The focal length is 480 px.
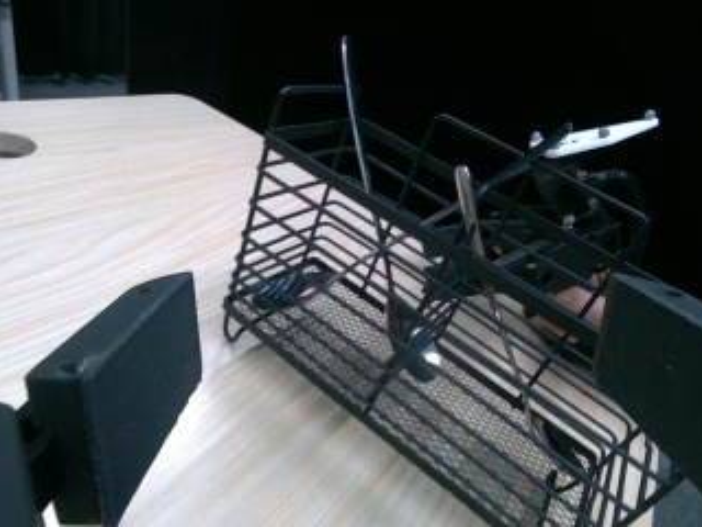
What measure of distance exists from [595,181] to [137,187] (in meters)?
0.337

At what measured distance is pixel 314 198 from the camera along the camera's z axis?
459mm

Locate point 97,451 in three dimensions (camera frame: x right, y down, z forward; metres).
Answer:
(-0.033, 0.025, 0.063)

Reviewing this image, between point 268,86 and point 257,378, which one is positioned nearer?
point 257,378

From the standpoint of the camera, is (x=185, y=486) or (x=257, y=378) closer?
(x=185, y=486)

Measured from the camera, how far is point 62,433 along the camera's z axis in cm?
6.2

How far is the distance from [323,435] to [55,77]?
98.53 inches

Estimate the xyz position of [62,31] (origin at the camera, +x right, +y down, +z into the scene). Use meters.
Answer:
(-1.251, -1.005, 2.062)

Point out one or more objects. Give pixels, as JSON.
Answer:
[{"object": "basket", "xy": [439, 330]}, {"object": "spoon", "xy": [411, 330]}]

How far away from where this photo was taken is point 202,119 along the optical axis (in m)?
0.542

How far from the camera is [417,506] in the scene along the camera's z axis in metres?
0.228

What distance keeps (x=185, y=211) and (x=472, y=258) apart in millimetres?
275

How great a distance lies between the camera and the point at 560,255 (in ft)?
0.946

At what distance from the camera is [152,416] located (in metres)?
0.078

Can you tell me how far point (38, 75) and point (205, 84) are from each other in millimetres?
1066

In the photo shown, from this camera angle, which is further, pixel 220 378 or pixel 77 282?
pixel 77 282

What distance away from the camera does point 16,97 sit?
1777 mm

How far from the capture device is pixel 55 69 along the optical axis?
213.4 centimetres
